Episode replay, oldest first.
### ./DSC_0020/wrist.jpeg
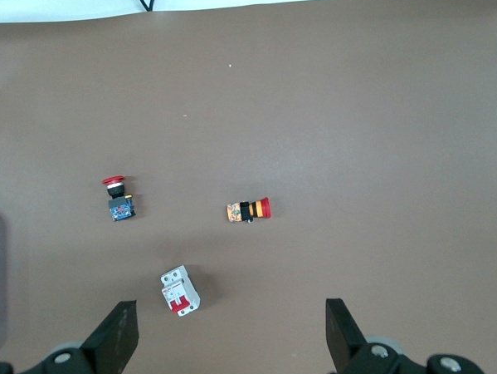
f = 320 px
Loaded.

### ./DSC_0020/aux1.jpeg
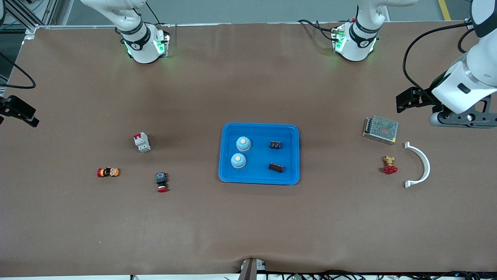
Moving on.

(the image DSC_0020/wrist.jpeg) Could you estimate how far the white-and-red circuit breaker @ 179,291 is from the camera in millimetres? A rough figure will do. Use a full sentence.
The range from the camera to the white-and-red circuit breaker @ 179,291 is 537 millimeters.
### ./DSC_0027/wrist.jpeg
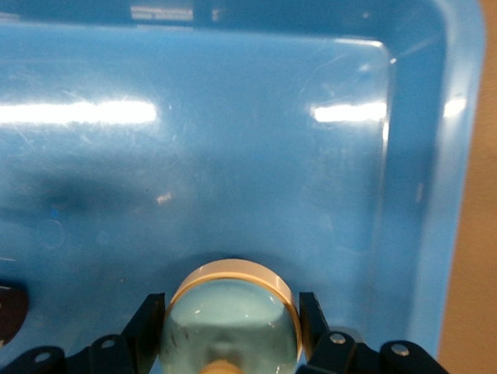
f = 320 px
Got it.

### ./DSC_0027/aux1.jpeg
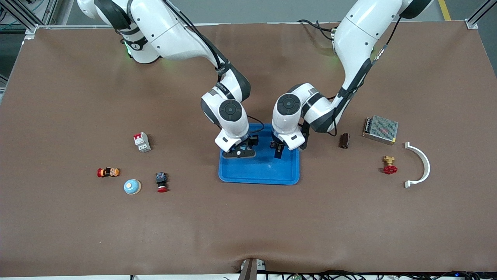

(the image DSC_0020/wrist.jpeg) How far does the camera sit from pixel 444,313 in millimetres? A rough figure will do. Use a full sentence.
From the lens, pixel 444,313 is about 602 millimeters away.
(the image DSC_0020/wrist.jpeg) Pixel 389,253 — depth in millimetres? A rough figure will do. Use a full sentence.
Looking through the camera, pixel 389,253 is about 604 millimeters away.
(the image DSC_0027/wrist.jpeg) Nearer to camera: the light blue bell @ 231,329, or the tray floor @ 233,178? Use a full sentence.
Measured from the camera, the closer of the light blue bell @ 231,329 and the tray floor @ 233,178 is the light blue bell.
